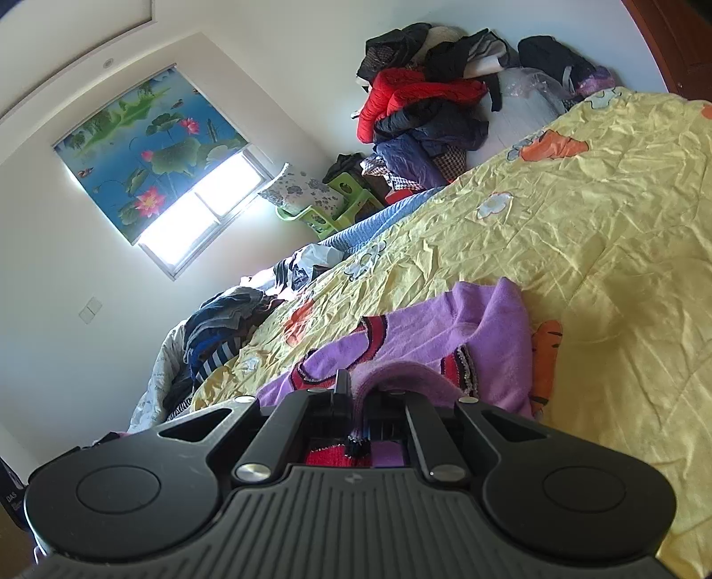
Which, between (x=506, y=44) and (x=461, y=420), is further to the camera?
(x=506, y=44)

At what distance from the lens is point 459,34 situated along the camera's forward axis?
4.310 ft

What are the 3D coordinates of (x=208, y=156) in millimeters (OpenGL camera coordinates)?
(-1108, 1087, -2232)

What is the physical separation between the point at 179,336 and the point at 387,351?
117.4 cm

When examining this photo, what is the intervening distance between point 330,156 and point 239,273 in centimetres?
134.5

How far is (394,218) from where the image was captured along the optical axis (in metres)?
0.70

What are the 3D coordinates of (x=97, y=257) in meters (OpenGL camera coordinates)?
(-1.729, 0.275, -1.763)

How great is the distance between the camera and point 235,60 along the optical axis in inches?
92.34

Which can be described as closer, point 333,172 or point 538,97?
point 538,97

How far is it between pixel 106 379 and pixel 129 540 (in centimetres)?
239.5

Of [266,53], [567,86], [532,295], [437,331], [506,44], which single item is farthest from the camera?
[266,53]

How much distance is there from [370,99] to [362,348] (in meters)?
1.40

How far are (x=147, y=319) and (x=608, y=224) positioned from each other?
236.5 cm

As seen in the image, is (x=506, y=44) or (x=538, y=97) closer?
(x=538, y=97)

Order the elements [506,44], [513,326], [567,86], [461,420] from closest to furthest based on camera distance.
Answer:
[461,420] < [513,326] < [567,86] < [506,44]

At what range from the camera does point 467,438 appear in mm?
75

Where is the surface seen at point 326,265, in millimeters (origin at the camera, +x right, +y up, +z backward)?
(-66, 85, -881)

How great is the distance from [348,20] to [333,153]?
4.134 ft

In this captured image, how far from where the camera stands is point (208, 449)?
0.06 m

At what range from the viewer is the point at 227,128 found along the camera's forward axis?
2.32m

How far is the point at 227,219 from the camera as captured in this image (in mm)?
2311

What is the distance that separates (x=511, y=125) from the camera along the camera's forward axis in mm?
1189

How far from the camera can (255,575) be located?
32mm
